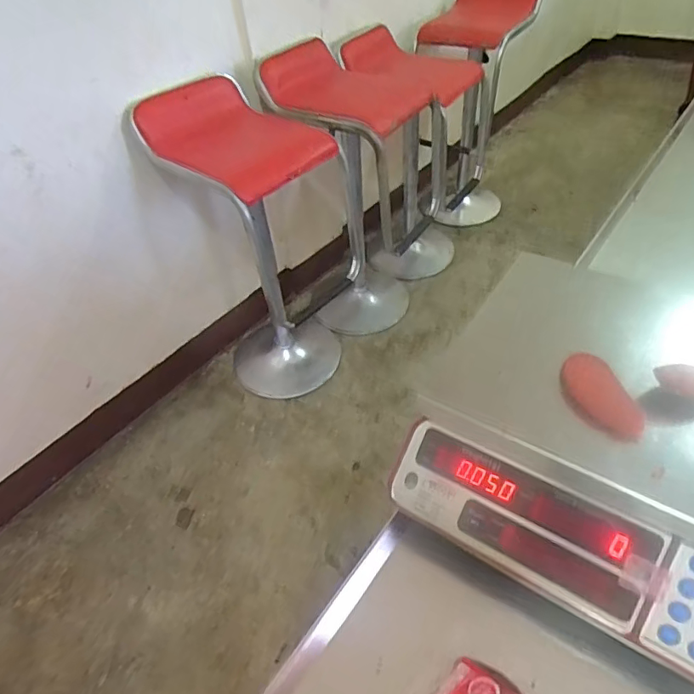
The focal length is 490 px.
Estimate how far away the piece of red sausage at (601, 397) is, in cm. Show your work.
Edge pixels: (570, 355), (635, 441)
True size ≈ 8.8 cm
Apparent size = √((635 - 570)² + (441 - 355)²) = 108 px
Distance = focal length · true size / apparent size = 490 · 8.8 / 108 = 39.9 cm
